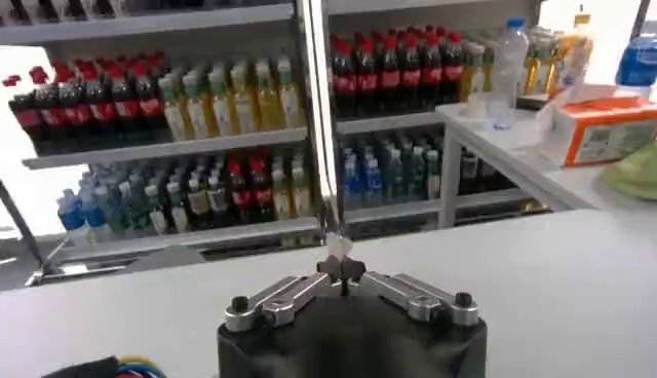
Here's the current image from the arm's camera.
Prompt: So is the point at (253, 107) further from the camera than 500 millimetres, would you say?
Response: Yep.

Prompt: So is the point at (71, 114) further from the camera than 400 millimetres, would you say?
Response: Yep.

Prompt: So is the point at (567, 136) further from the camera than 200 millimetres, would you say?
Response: Yep.

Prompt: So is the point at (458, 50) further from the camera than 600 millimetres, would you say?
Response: Yep.

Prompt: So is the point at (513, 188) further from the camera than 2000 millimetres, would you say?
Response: Nope.

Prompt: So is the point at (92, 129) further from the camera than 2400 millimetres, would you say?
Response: Nope.

